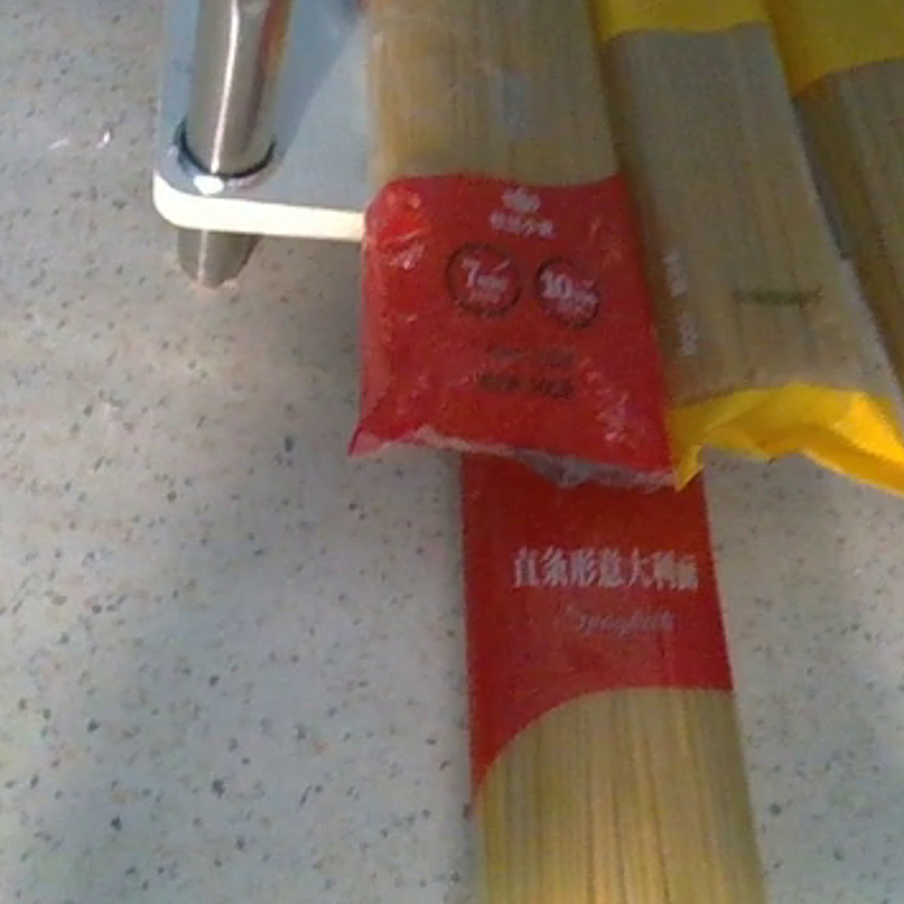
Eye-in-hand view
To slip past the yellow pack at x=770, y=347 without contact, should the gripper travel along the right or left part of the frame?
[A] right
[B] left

B

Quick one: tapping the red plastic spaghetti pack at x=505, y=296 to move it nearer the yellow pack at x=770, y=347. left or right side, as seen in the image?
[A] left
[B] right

A

